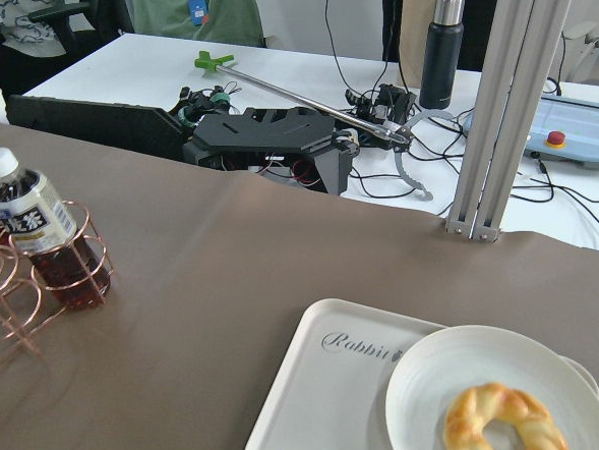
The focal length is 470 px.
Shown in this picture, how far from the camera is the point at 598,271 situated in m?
0.57

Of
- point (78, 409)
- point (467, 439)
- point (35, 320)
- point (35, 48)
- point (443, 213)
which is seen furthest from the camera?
point (35, 48)

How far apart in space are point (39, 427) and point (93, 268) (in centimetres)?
17.6

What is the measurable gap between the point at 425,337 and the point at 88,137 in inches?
30.00

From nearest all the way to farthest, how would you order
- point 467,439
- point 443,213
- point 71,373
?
point 467,439
point 71,373
point 443,213

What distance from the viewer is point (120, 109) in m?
0.86

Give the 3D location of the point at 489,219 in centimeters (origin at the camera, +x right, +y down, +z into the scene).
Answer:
(24.2, -0.7, 59.8)

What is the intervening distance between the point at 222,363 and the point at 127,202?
1.121 ft

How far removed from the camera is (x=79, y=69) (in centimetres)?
136.0

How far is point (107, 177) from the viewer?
78.3 centimetres

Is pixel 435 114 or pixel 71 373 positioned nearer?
pixel 71 373

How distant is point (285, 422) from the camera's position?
46.2 centimetres

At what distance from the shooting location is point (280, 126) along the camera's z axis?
0.82m

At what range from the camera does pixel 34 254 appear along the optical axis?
0.50 m

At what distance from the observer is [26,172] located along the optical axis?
47.5 cm

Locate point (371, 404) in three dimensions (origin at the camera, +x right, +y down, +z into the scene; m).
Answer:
(0.072, 0.179, 0.469)

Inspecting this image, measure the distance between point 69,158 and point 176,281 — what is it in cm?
38.6

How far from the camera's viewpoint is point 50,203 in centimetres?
48.4

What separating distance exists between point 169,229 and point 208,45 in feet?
3.10

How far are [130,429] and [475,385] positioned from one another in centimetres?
34.8

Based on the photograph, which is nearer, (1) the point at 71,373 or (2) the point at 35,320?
(1) the point at 71,373

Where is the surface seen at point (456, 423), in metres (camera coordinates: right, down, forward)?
(0.141, 0.178, 0.422)
